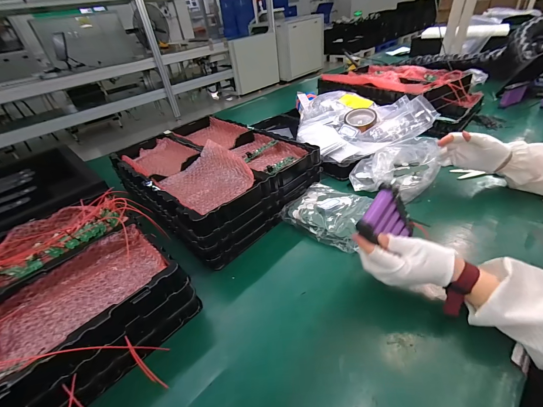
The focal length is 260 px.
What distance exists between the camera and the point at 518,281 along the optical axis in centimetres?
33.1

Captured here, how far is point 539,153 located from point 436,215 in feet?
0.77

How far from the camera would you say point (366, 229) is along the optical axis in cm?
36.4

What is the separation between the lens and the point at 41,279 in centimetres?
42.7

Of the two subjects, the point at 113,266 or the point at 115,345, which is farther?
the point at 113,266

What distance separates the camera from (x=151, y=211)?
0.58 metres

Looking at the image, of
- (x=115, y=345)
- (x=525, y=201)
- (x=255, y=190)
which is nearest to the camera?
(x=115, y=345)

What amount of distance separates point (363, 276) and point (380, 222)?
13.6 centimetres

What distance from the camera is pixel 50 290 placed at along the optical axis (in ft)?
1.42

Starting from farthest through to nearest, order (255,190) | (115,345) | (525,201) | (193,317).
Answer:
(525,201) → (255,190) → (193,317) → (115,345)

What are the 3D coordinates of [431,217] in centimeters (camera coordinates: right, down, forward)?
(37.8, 3.3, 61.0)

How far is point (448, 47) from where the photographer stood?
1.44 metres

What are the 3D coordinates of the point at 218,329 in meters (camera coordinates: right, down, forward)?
(-0.088, 0.207, 0.424)

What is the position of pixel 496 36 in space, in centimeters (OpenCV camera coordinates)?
(128.0, -95.4, 147.1)

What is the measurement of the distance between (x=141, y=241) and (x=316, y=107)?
71.8cm

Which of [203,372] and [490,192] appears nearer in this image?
[203,372]

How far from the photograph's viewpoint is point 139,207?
0.55 meters

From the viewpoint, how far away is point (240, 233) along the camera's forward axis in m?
0.52

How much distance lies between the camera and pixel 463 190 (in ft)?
2.10

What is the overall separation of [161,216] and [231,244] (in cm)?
18.7

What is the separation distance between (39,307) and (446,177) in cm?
88.7

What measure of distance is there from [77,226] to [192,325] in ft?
1.08

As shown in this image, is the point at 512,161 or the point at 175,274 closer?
the point at 175,274
